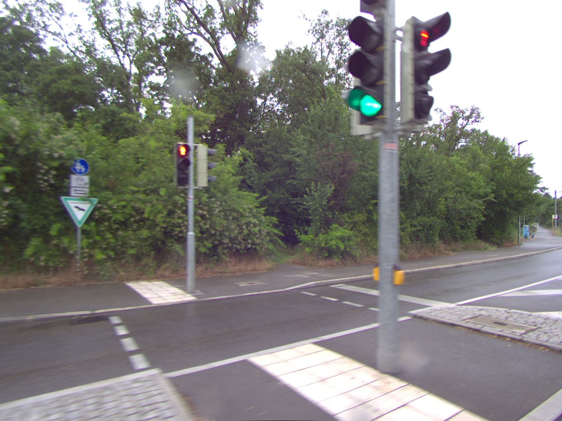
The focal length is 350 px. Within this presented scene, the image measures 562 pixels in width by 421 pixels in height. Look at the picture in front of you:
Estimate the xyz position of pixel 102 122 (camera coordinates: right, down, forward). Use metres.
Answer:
(-10.33, -4.91, 20.17)

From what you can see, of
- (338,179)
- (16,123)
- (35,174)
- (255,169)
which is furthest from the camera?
(255,169)

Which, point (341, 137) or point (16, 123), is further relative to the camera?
point (341, 137)

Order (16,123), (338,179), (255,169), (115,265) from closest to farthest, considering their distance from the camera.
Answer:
(16,123), (115,265), (338,179), (255,169)

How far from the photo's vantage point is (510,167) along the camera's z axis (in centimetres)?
2540

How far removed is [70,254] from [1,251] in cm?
144

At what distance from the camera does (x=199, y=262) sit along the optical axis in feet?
35.3

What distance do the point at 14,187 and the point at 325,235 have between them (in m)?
9.57

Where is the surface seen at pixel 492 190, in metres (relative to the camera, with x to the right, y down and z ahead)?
(16.74, -1.52, 27.29)

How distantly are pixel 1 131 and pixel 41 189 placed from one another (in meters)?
1.64

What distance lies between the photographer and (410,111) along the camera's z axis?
3070mm

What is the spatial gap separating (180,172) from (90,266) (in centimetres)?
402

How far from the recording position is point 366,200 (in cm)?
1566

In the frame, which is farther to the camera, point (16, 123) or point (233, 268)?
point (233, 268)

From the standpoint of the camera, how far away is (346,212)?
14611 mm

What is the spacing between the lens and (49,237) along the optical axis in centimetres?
910

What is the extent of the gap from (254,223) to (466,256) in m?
9.66

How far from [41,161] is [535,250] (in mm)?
23904

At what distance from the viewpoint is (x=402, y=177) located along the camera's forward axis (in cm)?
1481

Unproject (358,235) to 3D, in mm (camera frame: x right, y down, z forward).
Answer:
(3471, 1095, 15363)

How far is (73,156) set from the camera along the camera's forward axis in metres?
8.99

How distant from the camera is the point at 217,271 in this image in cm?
1072

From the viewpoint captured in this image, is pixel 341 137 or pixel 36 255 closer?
pixel 36 255
